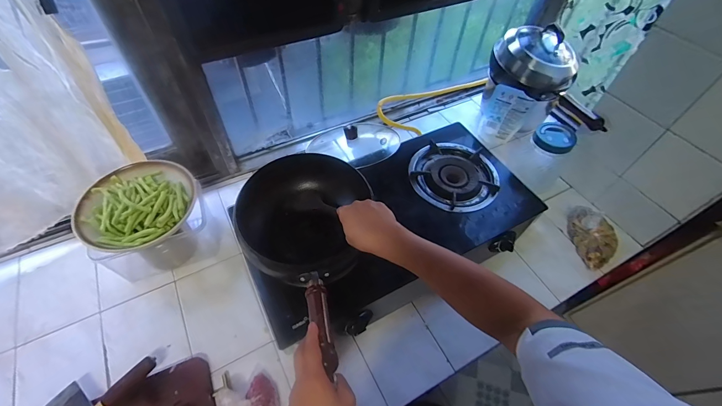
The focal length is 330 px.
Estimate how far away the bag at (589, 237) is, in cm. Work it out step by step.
Edge pixels: (571, 208), (608, 262)
Actual span ≈ 15.9 cm
Span in the image = √((608 - 571)² + (262 - 208)²) = 65 px
Depth = focal length × actual span / span in the image = 330 × 15.9 / 65 = 80.7 cm
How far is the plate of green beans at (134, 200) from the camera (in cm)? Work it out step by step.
Edge pixels: (72, 227), (196, 182)
Actual span ≈ 26.0 cm
Span in the image = √((196 - 72)² + (227 - 182)²) = 132 px
Depth = focal length × actual span / span in the image = 330 × 26.0 / 132 = 65.0 cm
